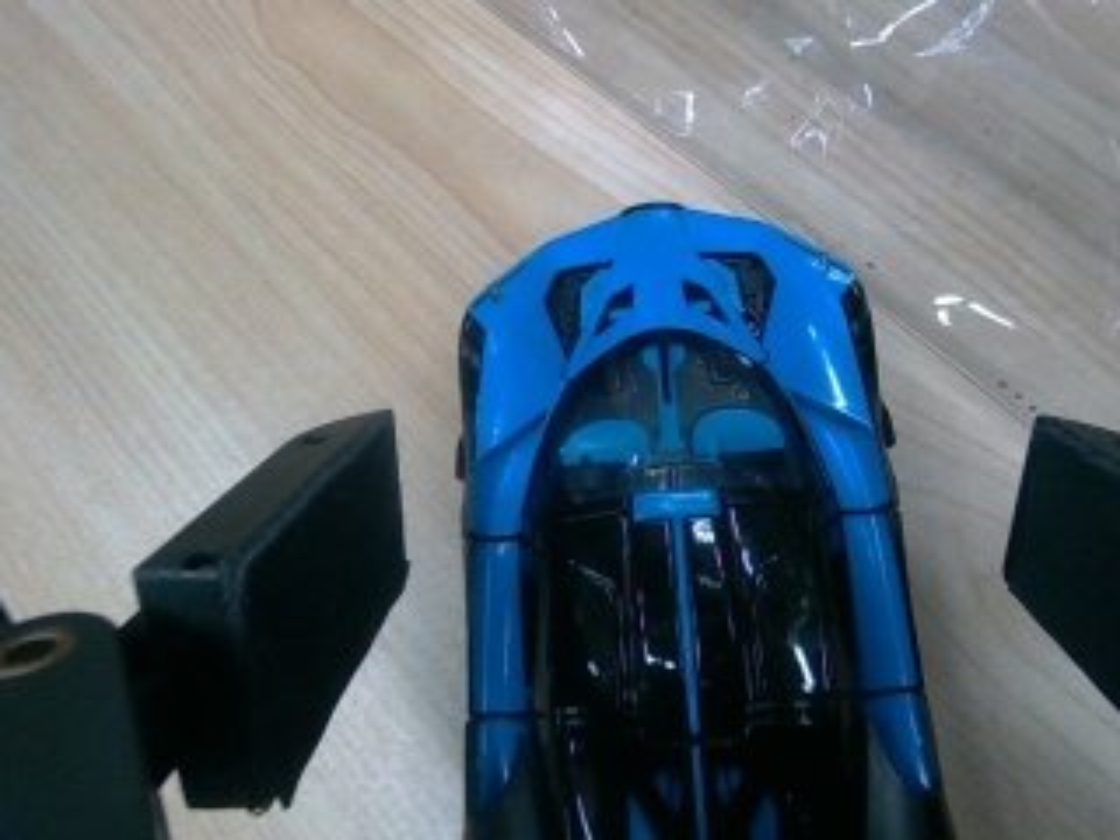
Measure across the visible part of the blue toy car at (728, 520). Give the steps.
Actual size: about 6.3 cm
Endpoints: (468, 526), (898, 517)
Size in the image = sqrt((898 - 468)^2 + (526 - 517)^2) = 430 px
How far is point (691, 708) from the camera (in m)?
0.095
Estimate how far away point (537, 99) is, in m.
0.173
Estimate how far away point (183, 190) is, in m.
0.172
